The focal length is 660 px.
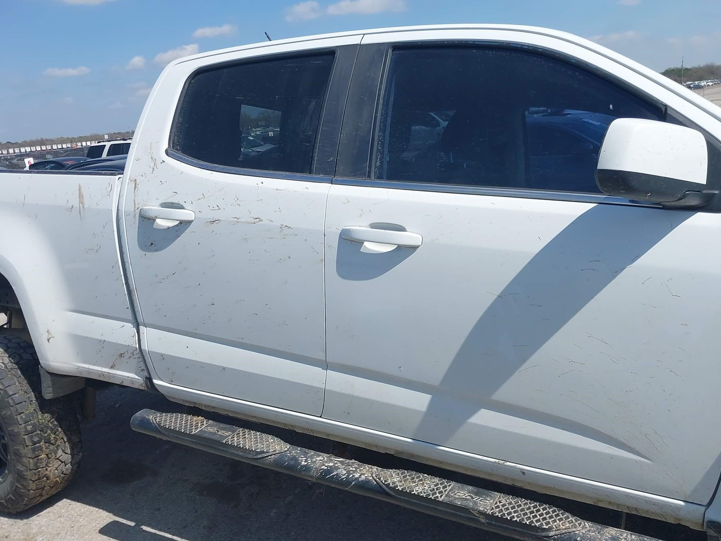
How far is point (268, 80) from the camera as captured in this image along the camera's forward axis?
9.04 feet

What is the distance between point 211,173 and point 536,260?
1.37 m

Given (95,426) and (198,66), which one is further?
(95,426)

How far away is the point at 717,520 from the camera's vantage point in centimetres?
184

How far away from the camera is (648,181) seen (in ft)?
5.49

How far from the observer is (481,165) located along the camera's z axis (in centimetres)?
219

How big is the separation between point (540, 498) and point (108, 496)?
2.23 m

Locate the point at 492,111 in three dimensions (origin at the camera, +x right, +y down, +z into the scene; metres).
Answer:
(0.44, -0.53, 2.21)

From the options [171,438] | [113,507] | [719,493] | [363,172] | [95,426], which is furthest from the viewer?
[95,426]

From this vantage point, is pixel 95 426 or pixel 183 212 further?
pixel 95 426

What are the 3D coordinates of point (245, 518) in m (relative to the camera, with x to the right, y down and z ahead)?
(-0.56, 1.20, 3.22)

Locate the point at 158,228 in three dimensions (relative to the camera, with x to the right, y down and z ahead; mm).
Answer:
(-821, -171, 2698)

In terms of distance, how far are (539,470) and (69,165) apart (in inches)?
408

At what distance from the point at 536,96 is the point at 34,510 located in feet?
10.3

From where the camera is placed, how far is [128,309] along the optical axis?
2.87 meters

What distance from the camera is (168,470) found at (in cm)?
375

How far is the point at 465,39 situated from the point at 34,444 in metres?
2.64

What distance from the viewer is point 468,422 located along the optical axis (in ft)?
7.08

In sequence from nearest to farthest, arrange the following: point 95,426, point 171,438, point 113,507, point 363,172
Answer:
1. point 363,172
2. point 171,438
3. point 113,507
4. point 95,426

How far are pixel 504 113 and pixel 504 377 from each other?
0.87 meters

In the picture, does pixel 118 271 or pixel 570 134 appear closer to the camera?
pixel 570 134

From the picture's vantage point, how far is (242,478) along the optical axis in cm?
361

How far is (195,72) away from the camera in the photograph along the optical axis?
2960mm
